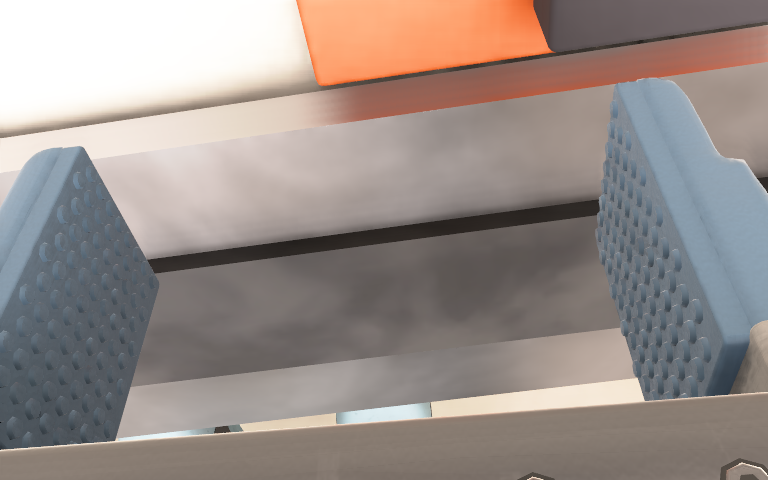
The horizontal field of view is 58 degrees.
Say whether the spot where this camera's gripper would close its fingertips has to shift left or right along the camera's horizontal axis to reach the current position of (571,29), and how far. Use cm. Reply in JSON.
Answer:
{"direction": "right", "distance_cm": 4.5}

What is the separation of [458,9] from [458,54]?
0.012m

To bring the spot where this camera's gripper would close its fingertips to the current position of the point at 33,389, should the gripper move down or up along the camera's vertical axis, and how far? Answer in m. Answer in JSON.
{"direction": "down", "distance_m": 0.030}

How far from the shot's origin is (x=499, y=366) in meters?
0.271

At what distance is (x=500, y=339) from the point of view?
24.4cm

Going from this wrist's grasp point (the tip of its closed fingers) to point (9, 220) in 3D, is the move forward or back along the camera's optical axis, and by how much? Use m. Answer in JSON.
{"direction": "back", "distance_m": 0.023}

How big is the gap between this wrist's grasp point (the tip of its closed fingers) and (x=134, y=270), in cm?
4.6

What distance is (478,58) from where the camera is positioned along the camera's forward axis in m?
0.176

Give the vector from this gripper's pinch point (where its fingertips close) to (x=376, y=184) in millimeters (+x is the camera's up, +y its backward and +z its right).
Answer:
(7, -63, 3)

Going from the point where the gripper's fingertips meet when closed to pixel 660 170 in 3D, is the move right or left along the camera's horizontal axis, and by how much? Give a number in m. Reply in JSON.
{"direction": "right", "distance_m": 0.044}

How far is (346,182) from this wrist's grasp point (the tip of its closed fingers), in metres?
0.063

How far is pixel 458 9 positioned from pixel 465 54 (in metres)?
0.013

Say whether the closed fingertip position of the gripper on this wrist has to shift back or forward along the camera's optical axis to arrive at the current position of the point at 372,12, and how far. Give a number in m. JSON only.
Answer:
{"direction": "forward", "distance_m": 0.034}

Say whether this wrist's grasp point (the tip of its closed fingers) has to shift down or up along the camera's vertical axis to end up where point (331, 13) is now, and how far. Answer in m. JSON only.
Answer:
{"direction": "up", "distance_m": 0.045}

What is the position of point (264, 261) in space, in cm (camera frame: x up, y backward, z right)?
(-0.6, -20.6, -3.5)

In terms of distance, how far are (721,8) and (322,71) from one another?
0.092 m

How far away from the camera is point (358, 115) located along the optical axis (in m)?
0.179

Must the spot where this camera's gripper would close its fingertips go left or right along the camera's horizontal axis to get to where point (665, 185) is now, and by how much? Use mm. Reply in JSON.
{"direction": "right", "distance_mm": 43}

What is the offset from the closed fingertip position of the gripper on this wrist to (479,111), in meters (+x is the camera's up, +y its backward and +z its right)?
(0.024, -0.046, 0.029)

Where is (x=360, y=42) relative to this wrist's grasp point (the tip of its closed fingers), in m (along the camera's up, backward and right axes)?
(0.040, -0.040, -0.001)
